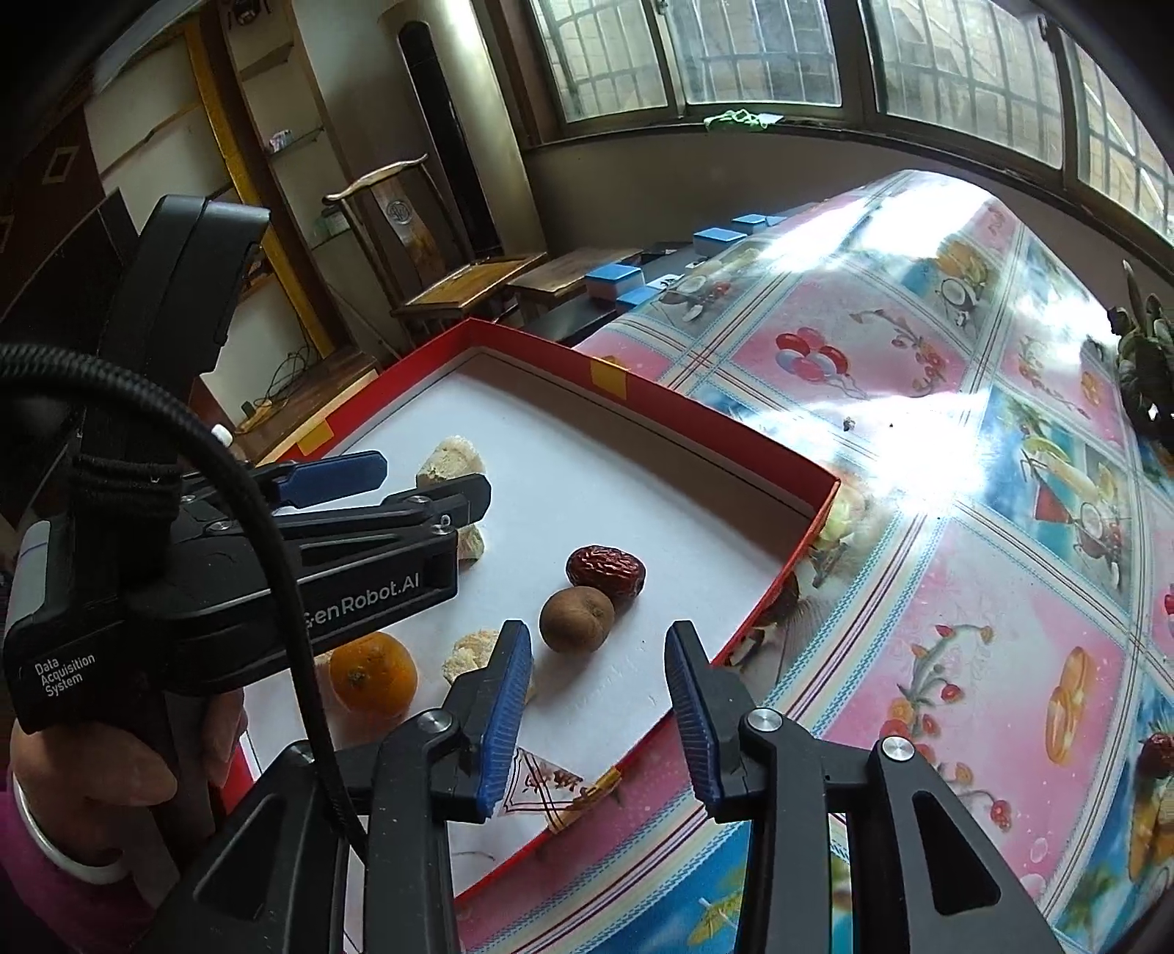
<question>What's the camera's distance to the brown round fruit seen at 577,617, in cm? Round it.</question>
<answer>14 cm</answer>
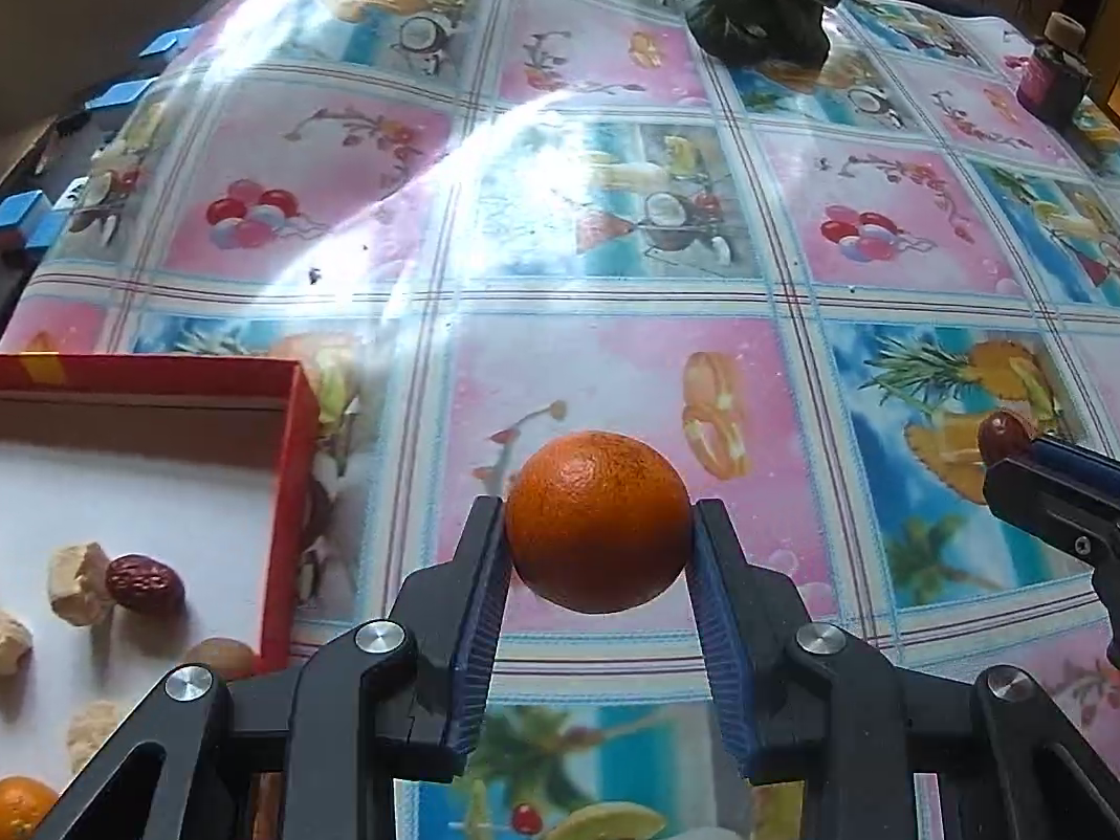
<question>What's the camera's distance to the orange seen at 594,511, in cm? Round it.</question>
<answer>11 cm</answer>
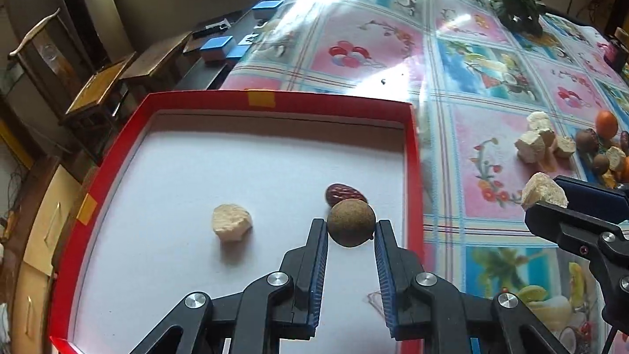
<question>What's the camera's distance to the round brown fruit seen at 351,217, in cm? Round it.</question>
<answer>11 cm</answer>
